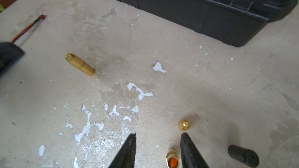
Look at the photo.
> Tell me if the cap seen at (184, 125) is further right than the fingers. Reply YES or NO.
YES
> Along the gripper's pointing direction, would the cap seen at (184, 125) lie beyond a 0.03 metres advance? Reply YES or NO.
YES
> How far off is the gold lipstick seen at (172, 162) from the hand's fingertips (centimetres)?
about 9.3 centimetres
